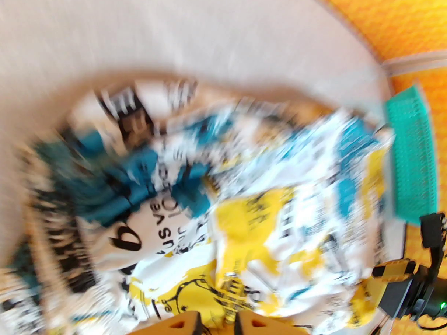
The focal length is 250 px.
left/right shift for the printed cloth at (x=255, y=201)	1.6 inches to the right.
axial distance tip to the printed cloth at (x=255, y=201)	3.3 inches.
